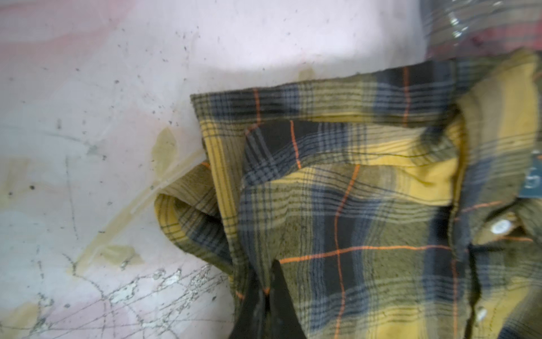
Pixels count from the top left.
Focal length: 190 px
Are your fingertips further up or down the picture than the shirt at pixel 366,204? down
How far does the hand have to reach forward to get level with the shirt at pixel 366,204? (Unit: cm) 3.5 cm
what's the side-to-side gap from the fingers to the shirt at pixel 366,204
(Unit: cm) right by 6.3 cm
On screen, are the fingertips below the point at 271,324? no
